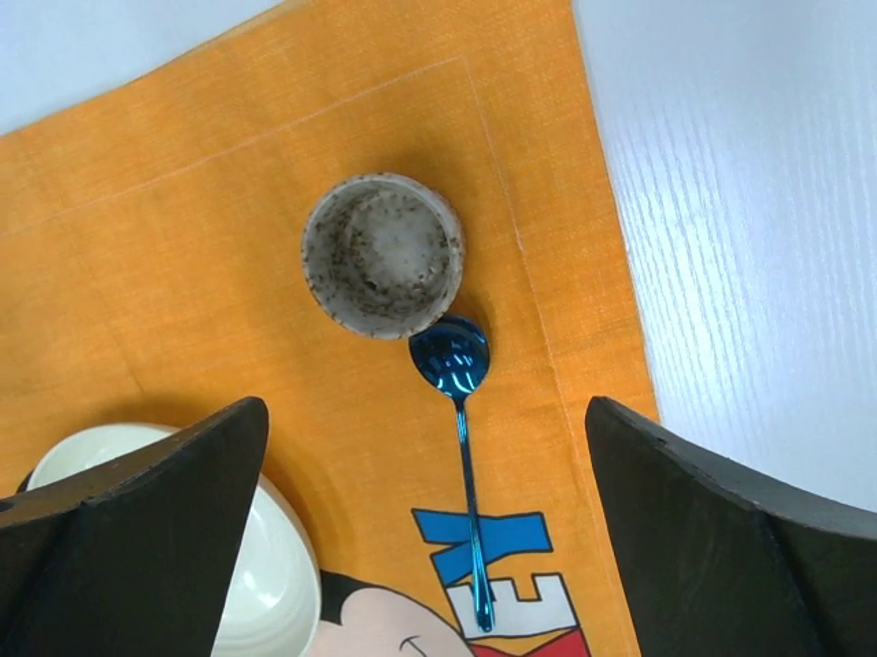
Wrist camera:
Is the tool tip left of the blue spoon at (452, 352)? yes
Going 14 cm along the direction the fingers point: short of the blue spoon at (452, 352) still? no
